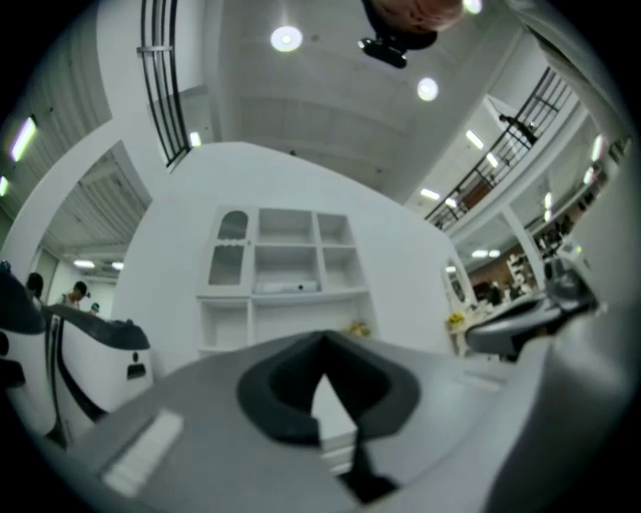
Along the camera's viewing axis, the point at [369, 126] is 3.85 m out.
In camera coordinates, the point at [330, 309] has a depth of 1.03 m.
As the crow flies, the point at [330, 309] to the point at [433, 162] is 5.70 m.
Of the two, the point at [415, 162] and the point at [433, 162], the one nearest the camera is the point at [433, 162].
